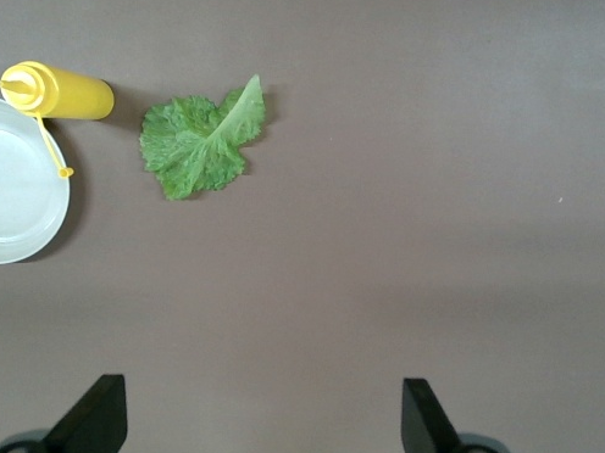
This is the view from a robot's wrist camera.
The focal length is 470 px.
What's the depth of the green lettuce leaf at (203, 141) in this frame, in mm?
Somewhere near 533 mm.
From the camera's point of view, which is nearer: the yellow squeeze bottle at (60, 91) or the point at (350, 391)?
It looks like the yellow squeeze bottle at (60, 91) is nearer.
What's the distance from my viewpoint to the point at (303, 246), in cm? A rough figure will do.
Estimated at 58 cm.
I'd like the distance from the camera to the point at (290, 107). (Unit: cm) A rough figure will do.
About 54 cm.
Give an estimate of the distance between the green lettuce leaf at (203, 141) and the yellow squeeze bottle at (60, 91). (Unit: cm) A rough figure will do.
The distance is about 16 cm.
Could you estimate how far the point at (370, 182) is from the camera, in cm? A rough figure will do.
It's 56 cm away.
